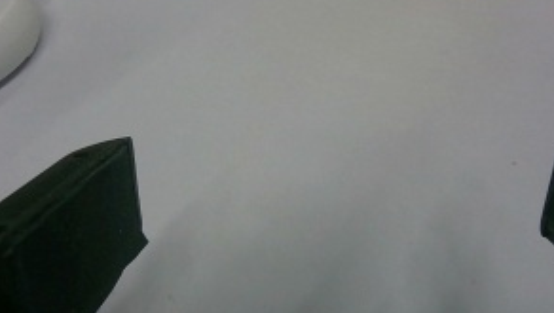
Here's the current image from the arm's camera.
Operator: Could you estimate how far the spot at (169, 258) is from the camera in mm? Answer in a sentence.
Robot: It's 161 mm away.
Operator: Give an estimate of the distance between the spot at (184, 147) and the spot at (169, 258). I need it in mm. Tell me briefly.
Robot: Roughly 55 mm in a straight line.
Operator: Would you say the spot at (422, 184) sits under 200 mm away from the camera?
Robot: yes
